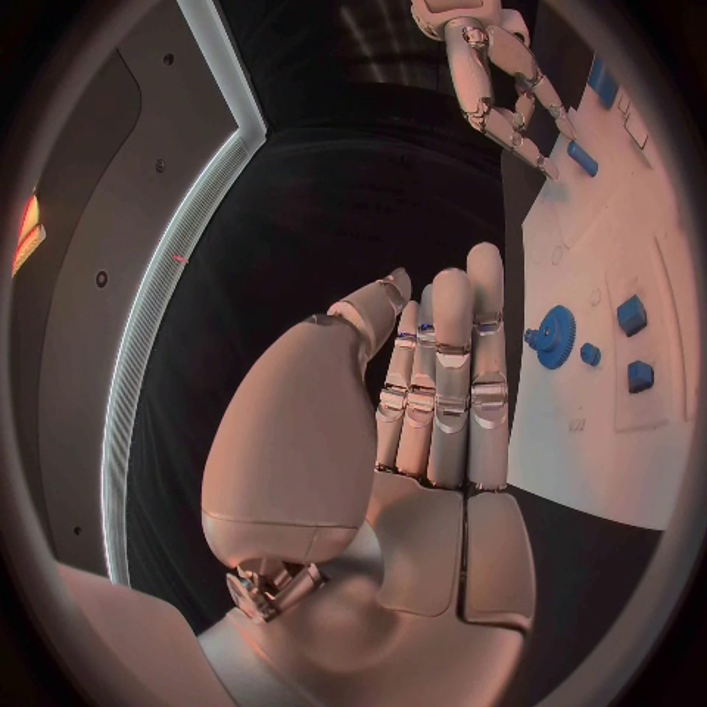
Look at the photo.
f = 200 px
What depth would a depth sensor at the camera report for pixel x=452, y=171?
1: 77.6 cm
2: 121.8 cm
Answer: 1
What depth would a depth sensor at the camera report for pixel x=516, y=430?
1: 20.6 cm
2: 11.1 cm
Answer: 1
What depth would a depth sensor at the camera report for pixel x=516, y=333?
1: 37.8 cm
2: 56.9 cm
3: 25.1 cm
Answer: 3
What depth would a depth sensor at the camera report for pixel x=203, y=416?
1: 50.8 cm
2: 74.1 cm
3: 34.9 cm
Answer: 2
What depth would a depth sensor at the camera report for pixel x=461, y=190?
1: 24.4 cm
2: 73.6 cm
3: 42.4 cm
Answer: 2
What depth would a depth sensor at the camera report for pixel x=201, y=202?
1: 65.8 cm
2: 103.2 cm
Answer: 2
What's the z-distance of pixel x=180, y=438 from the camera?
1: 44.3 cm
2: 74.2 cm
Answer: 2
Measure the straight-line distance from pixel x=516, y=333 to pixel x=461, y=190.
1: 168.9 cm
2: 79.7 cm
Answer: 2
